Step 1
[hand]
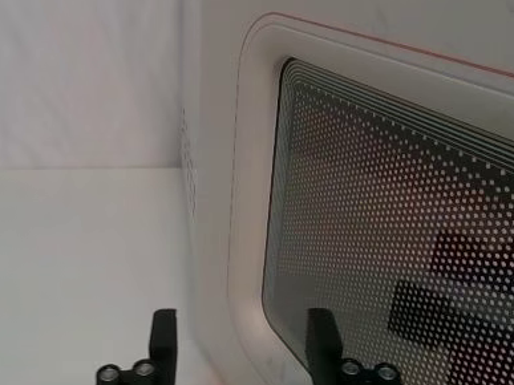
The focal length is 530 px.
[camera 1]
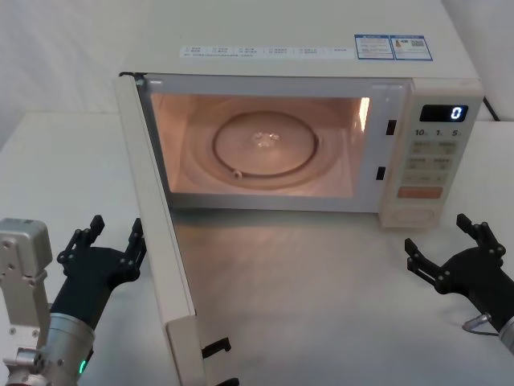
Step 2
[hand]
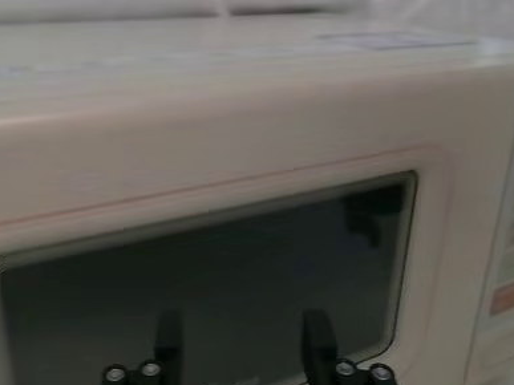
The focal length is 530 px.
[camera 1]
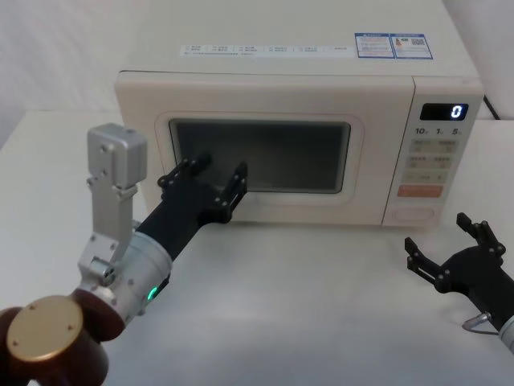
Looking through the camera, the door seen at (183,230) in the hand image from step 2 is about 23.1 cm away.
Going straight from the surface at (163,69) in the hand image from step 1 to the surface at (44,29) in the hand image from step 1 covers 12.5 cm.
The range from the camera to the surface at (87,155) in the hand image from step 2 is 18.8 cm.
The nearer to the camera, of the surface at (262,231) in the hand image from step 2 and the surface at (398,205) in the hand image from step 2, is the surface at (262,231) in the hand image from step 2.
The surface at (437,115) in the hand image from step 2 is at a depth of 27.7 cm.
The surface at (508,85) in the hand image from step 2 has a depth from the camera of 29.9 cm.
